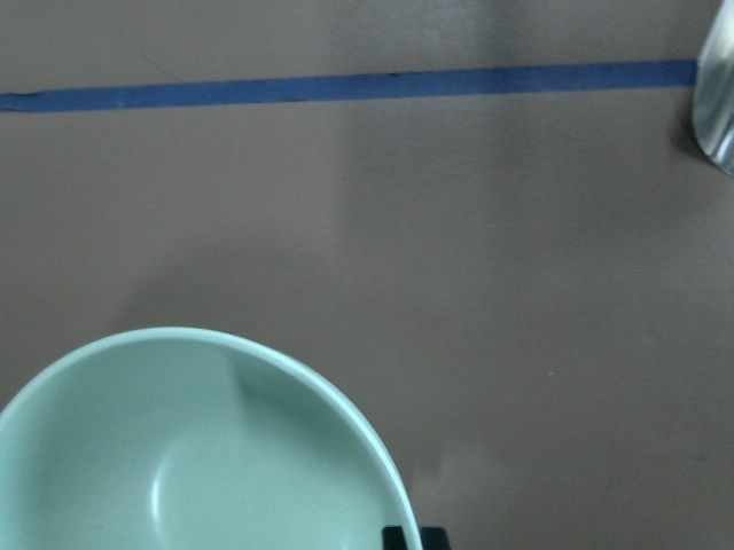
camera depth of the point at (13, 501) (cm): 17.0
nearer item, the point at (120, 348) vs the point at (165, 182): point at (120, 348)
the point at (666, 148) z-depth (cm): 19.3
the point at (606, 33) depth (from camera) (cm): 19.8
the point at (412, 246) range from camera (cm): 20.5
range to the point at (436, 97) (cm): 20.6
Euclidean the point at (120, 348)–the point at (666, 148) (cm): 20.3
